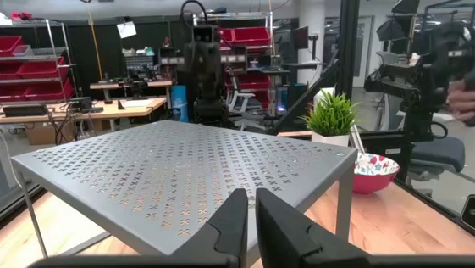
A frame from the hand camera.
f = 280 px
How far would my fingertips travel in a straight line to get to the red-patterned mini bowl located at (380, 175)? Measure in centimeters. Number only.
=> 42.9
